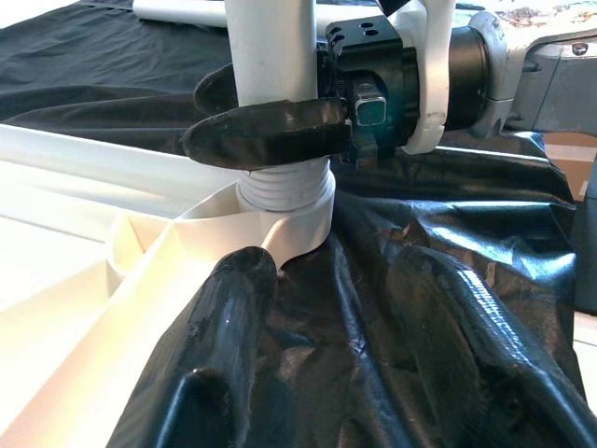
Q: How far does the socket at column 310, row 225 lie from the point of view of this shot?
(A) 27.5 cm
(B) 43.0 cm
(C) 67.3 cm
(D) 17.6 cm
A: (D) 17.6 cm
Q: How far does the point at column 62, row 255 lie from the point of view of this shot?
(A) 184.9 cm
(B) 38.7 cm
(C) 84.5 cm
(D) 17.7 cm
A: (D) 17.7 cm
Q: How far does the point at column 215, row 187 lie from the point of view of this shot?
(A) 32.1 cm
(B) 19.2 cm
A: (B) 19.2 cm
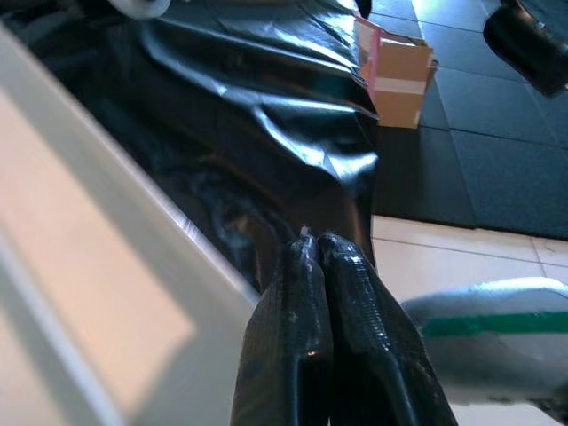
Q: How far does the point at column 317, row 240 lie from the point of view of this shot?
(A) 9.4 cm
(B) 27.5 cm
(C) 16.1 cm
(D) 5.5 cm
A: (A) 9.4 cm
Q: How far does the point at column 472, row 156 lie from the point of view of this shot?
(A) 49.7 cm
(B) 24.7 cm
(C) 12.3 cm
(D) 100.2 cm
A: (D) 100.2 cm
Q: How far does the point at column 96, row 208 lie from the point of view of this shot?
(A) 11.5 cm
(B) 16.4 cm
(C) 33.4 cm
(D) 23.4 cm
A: (B) 16.4 cm
